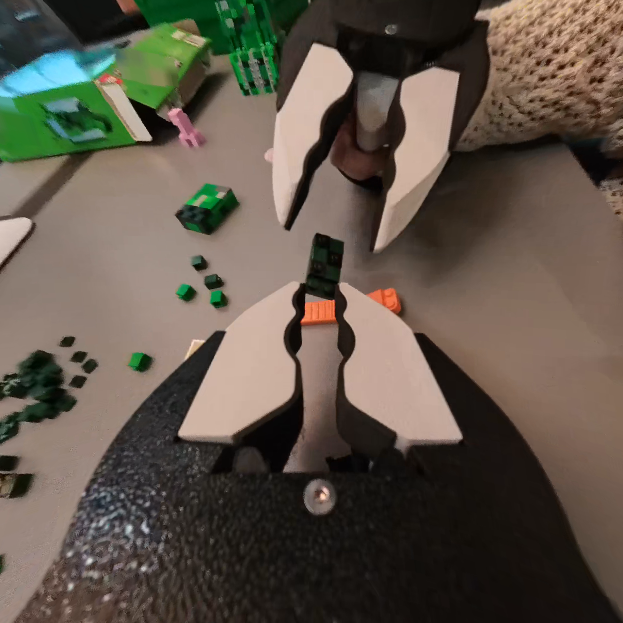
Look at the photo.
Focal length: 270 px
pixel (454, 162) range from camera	24.2cm
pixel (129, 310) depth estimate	22.5cm
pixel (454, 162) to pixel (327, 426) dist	24.9cm
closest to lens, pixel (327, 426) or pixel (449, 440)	pixel (449, 440)
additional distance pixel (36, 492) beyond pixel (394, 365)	8.1cm
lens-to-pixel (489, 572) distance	4.1cm
